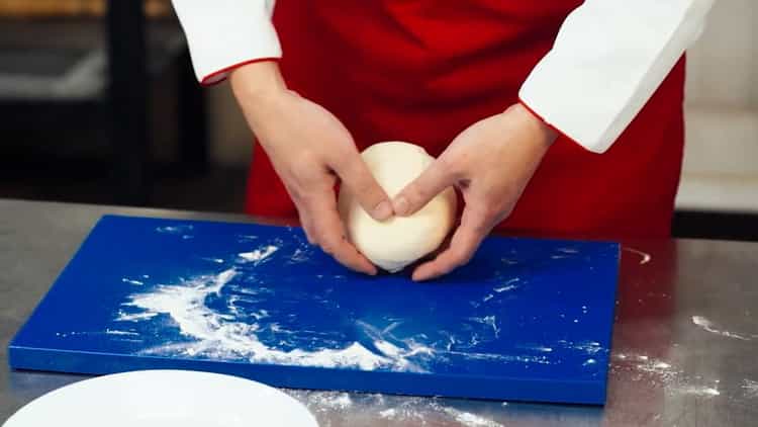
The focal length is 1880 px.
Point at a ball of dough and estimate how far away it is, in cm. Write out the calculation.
Position in the image: (397, 230)
Edges: (397, 142), (397, 270)
Apparent span = 270 − 142 = 128 px
Actual span ≈ 12.5 cm
Depth = focal length × actual span / apparent span = 1880 × 12.5 / 128 = 183.6 cm
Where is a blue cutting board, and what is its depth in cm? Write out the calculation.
Position in the image: (327, 317)
Edges: (44, 302), (610, 327)
Apparent span = √((610 − 44)² + (327 − 302)²) = 567 px
Actual span ≈ 51.9 cm
Depth = focal length × actual span / apparent span = 1880 × 51.9 / 567 = 172.1 cm
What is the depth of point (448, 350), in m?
1.663
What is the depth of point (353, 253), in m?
1.804
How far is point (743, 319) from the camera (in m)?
1.784
